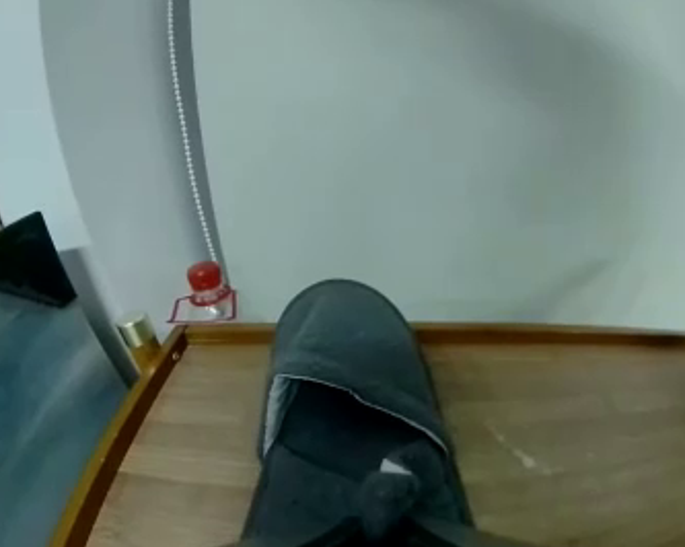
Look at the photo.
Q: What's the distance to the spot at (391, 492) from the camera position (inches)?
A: The spot at (391, 492) has a depth from the camera of 3.3 inches.
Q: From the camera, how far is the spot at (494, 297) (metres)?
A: Looking through the camera, the spot at (494, 297) is about 0.420 metres away.
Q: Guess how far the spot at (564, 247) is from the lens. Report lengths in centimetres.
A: In camera coordinates, the spot at (564, 247) has a depth of 39.0 centimetres.
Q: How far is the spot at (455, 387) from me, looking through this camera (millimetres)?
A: Relative to the camera, the spot at (455, 387) sits at a depth of 207 millimetres.
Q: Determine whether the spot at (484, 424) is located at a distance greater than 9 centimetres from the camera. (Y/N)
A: Y
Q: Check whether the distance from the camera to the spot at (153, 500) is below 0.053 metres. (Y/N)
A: N
